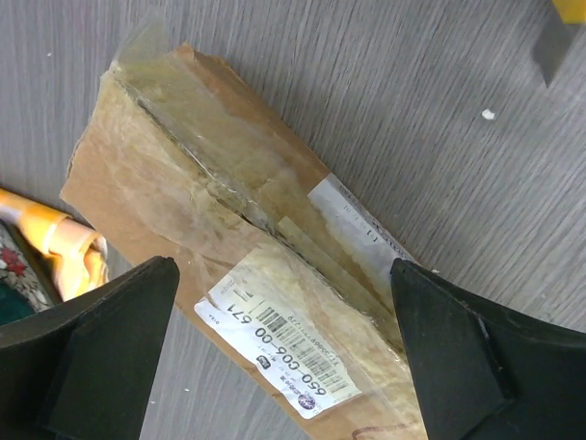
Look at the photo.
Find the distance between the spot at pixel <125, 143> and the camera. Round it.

14 cm

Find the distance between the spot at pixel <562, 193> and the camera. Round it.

16 cm

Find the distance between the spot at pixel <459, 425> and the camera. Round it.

9 cm

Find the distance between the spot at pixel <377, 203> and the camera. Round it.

19 cm

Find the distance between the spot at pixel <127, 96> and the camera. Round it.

13 cm

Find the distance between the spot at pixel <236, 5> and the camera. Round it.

18 cm

